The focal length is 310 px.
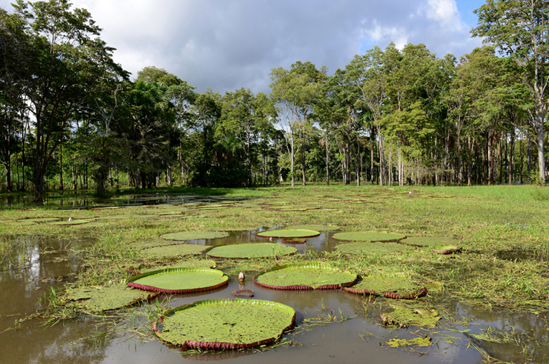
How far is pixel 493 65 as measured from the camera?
25.4 m

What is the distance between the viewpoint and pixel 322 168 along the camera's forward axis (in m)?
47.9

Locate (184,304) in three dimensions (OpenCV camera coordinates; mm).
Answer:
(-747, 1016, 2531)

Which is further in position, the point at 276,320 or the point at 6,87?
the point at 6,87

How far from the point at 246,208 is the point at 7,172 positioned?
23884 mm

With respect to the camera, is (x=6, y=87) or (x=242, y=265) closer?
(x=242, y=265)

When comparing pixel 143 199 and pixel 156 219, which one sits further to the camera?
pixel 143 199

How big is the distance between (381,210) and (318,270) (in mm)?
7235

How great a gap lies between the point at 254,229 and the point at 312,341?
16.0 ft

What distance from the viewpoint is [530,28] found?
2120 cm

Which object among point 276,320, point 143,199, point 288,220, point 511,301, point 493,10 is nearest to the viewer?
point 276,320

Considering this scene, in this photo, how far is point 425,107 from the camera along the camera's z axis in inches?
1163

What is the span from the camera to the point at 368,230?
6.25 metres

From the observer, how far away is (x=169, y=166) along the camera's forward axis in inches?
1337

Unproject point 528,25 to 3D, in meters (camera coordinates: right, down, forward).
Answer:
(17.57, -10.84, 21.20)

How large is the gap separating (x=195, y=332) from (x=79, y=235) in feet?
18.0

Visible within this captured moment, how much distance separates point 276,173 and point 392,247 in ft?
149

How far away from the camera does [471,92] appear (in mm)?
26219

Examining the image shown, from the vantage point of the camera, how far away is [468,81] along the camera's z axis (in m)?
26.9

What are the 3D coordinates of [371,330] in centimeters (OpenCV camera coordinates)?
(70, 107, 219)

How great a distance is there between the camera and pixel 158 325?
218cm

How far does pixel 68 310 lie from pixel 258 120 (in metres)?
31.7

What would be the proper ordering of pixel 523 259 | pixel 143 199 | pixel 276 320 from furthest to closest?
pixel 143 199, pixel 523 259, pixel 276 320
